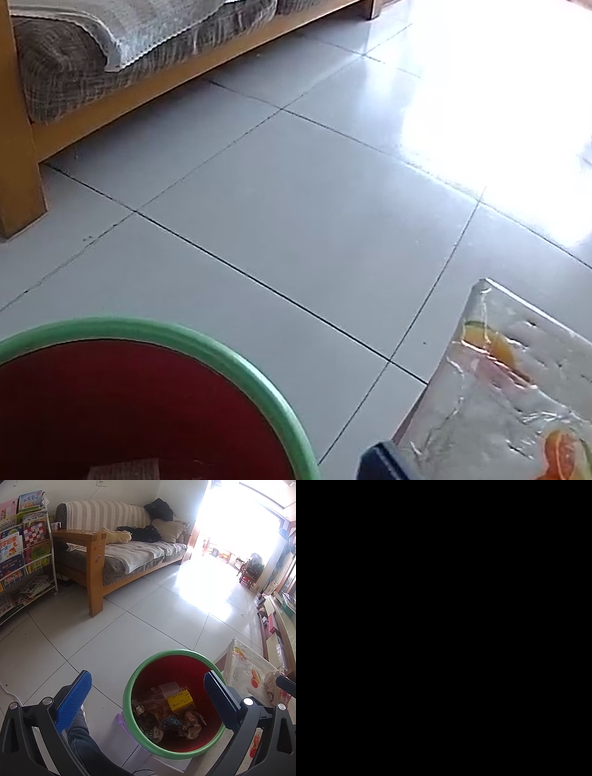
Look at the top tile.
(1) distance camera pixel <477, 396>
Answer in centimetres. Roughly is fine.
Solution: 35
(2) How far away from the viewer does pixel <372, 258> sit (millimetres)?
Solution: 1097
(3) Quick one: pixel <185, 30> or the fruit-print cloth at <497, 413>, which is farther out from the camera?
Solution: pixel <185, 30>
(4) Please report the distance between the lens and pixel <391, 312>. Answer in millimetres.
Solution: 1002
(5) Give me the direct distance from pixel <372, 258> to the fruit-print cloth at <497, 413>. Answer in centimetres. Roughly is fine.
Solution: 76
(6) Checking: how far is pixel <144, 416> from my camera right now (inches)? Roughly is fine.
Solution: 13
